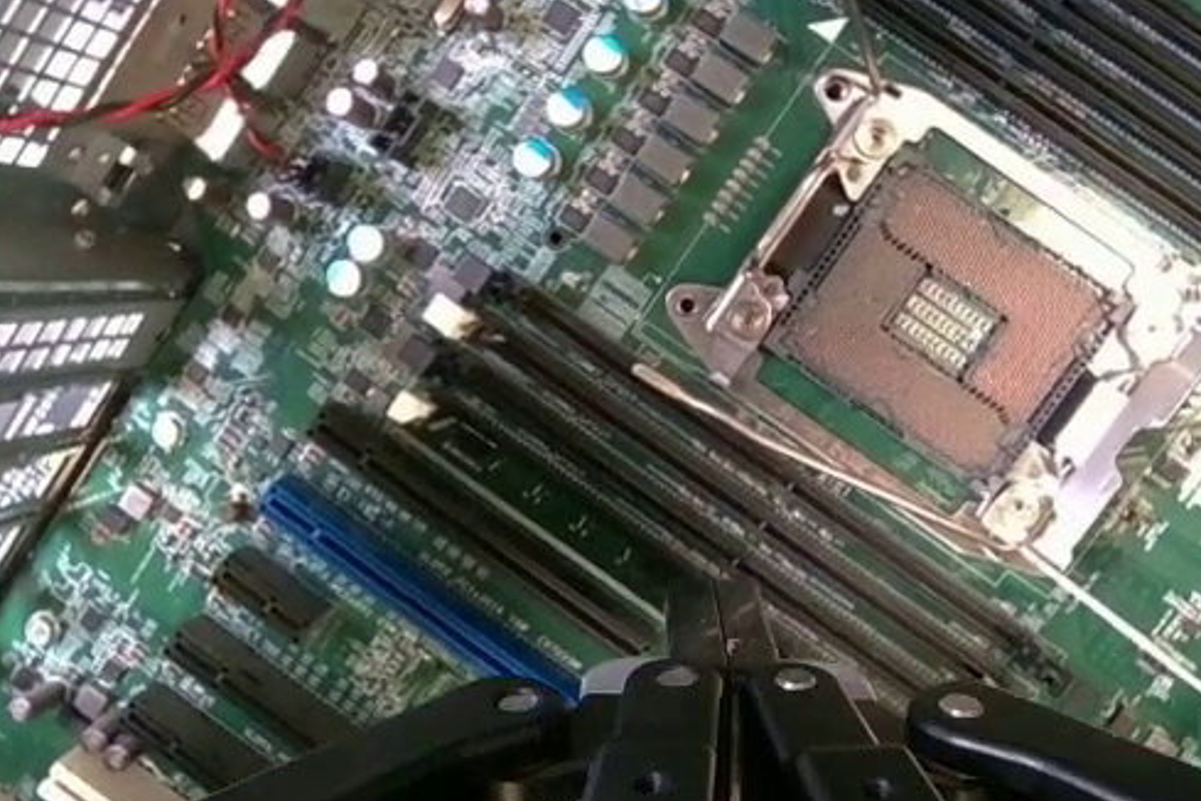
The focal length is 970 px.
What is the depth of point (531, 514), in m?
0.194
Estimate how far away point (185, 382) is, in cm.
22.5
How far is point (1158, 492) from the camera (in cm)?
20.5
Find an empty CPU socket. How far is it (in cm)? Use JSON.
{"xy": [949, 313], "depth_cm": 20.7}
